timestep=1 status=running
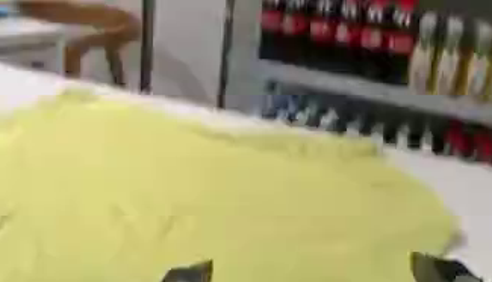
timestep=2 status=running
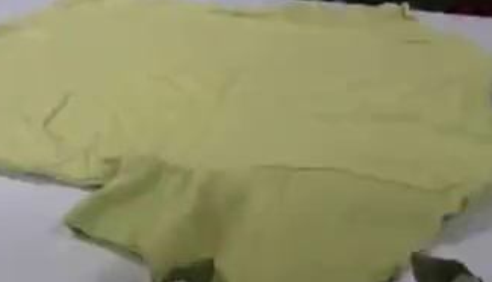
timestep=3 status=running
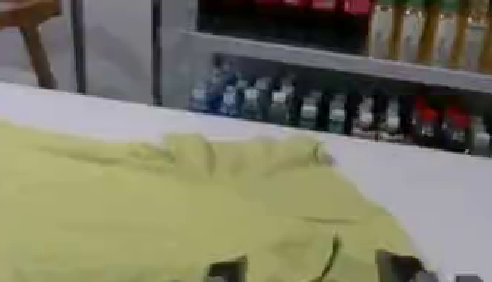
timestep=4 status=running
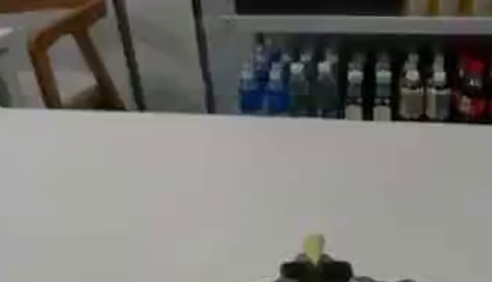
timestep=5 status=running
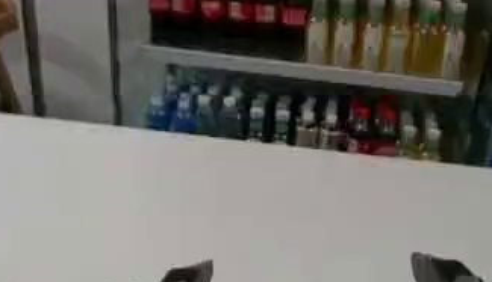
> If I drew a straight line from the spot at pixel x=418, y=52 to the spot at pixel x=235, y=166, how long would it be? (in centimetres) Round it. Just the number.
88
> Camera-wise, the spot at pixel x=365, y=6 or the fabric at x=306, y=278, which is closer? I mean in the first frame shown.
fabric at x=306, y=278
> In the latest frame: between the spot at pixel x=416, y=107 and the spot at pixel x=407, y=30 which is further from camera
spot at pixel x=416, y=107
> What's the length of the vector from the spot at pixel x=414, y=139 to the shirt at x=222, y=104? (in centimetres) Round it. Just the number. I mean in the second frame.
15
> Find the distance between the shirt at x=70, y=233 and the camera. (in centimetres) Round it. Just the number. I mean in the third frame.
33
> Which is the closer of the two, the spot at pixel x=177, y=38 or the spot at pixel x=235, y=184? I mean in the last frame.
spot at pixel x=235, y=184
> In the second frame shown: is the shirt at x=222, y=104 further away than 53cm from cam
no
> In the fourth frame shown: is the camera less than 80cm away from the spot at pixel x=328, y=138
yes
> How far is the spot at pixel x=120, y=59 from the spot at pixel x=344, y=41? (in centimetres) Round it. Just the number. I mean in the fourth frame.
109
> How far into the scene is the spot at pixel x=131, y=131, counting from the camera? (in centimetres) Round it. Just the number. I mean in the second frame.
36
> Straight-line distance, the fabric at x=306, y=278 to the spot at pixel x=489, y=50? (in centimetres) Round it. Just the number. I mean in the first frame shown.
111
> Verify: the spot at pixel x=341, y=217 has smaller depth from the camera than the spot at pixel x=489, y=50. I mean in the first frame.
yes
